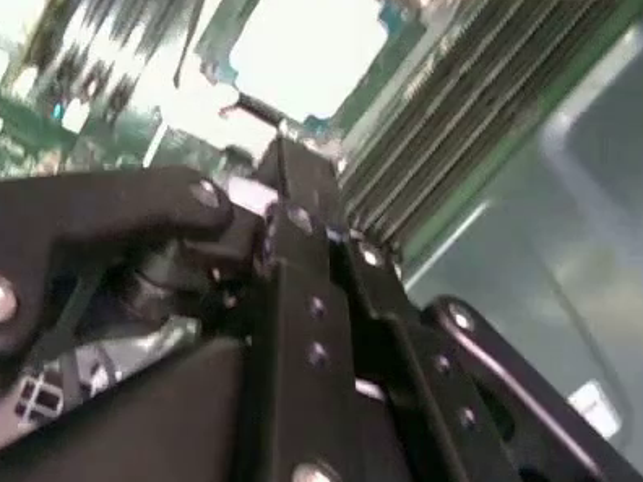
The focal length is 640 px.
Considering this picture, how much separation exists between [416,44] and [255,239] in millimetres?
140

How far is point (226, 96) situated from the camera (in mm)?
231

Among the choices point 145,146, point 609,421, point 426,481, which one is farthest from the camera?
point 145,146

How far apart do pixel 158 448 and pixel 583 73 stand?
22.4 centimetres

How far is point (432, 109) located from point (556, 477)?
165 millimetres

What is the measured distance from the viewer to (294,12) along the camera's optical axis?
0.21m

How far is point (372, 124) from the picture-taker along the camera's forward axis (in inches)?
9.67

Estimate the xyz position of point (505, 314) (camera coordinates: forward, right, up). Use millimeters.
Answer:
(223, 61, -24)

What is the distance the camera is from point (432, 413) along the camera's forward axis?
8.6 centimetres

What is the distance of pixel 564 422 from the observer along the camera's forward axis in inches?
4.20

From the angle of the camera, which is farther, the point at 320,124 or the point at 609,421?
the point at 320,124

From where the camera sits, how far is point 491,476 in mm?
80

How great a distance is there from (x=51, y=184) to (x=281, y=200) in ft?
0.15

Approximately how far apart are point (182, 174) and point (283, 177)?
0.04 m

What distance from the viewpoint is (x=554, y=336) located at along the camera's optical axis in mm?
200

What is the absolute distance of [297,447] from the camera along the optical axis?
0.219 ft

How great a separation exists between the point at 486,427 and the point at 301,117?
166mm

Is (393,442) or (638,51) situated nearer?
(393,442)

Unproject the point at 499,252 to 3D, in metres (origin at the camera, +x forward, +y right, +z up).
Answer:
(0.241, 0.063, -0.004)

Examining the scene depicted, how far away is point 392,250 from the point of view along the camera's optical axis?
273 millimetres

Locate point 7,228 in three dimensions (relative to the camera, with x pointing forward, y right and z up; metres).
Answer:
(0.076, -0.039, 0.002)

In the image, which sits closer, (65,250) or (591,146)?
(65,250)

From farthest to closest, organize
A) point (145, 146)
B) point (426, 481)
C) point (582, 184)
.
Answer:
point (145, 146) → point (582, 184) → point (426, 481)
